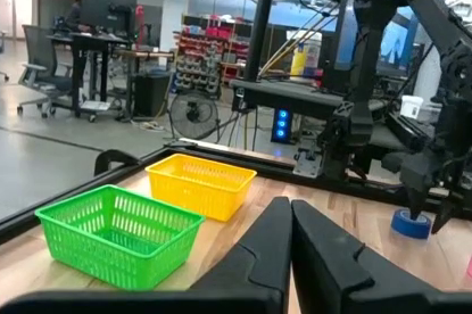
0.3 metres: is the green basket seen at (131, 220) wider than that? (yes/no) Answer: No
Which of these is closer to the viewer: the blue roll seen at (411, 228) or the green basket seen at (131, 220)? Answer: green basket
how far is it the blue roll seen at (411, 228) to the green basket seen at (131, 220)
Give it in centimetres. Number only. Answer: 48.8
